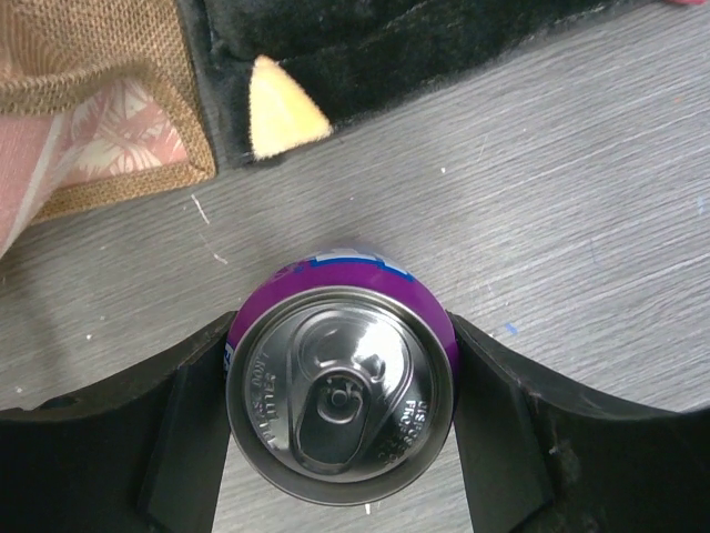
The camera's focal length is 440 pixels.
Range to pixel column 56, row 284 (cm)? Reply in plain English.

I'd estimate 21.7cm.

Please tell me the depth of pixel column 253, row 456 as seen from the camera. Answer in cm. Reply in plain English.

Close to 11.2cm.

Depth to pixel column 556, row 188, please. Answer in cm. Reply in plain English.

Roughly 21.4cm.

